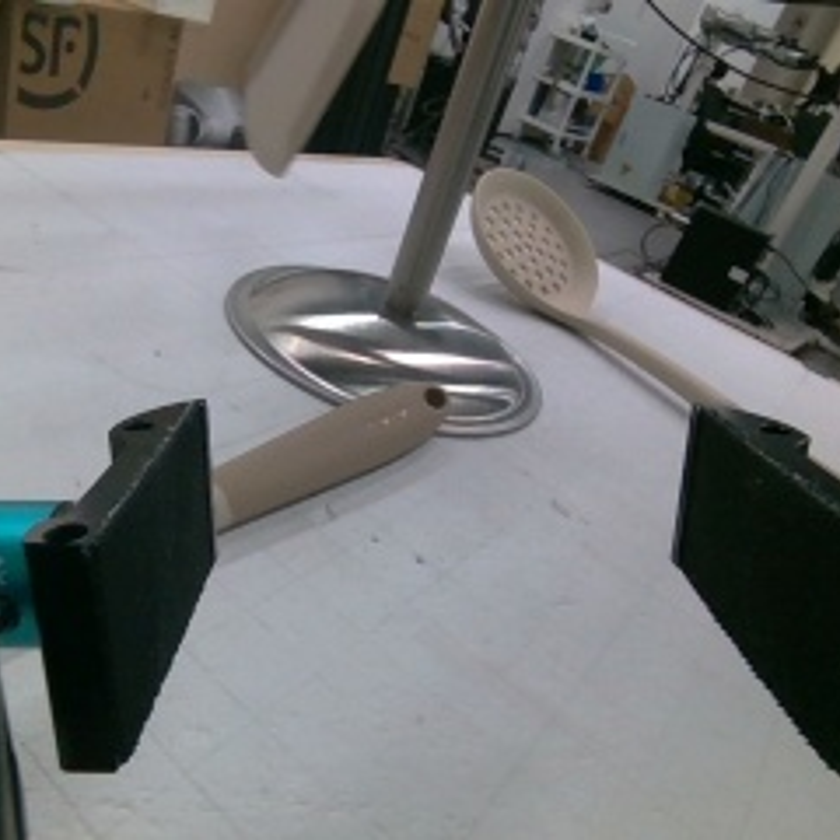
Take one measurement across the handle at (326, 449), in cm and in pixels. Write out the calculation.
True size ≈ 2.1 cm
Opposite edges: (314, 420), (340, 481)
Size in pixels = √((340 - 314)² + (481 - 420)²) = 66 px
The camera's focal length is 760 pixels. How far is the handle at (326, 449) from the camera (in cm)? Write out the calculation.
Distance = focal length · true size / size in pixels = 760 · 2.1 / 66 = 24.2 cm
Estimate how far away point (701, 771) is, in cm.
18.9
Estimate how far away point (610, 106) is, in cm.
391.6
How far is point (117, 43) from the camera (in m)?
1.65
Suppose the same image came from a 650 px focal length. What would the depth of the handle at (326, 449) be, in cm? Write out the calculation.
Distance = focal length · true size / size in pixels = 650 · 2.1 / 66 = 20.7 cm
